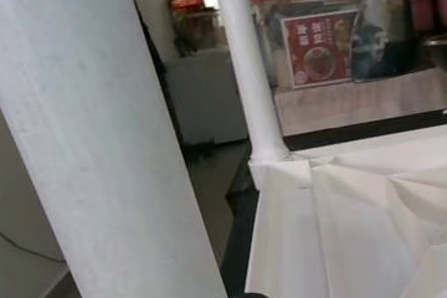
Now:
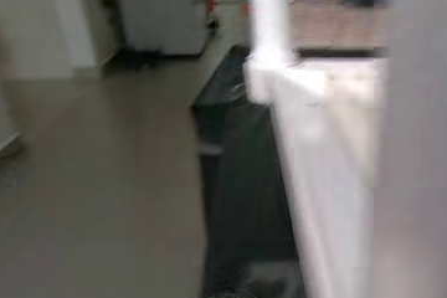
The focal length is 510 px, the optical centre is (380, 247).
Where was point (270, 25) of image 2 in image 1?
[268, 130]
